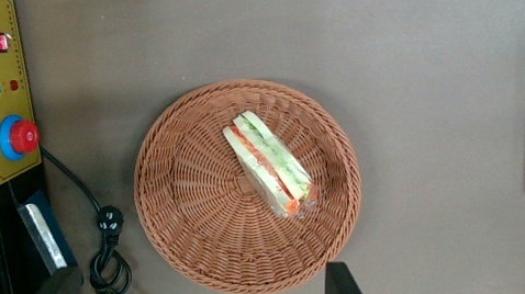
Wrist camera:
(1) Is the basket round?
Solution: Yes, it's round.
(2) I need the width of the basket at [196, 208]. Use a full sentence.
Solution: The breadth of the basket at [196, 208] is about 0.293 m.
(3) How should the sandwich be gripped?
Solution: Gently, without squashing it.
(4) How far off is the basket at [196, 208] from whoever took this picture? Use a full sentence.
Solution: The camera sees the basket at [196, 208] at a depth of 0.600 m.
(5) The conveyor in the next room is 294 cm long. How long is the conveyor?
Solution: 294 cm
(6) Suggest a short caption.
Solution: Wrapped sandwich in a woven basket
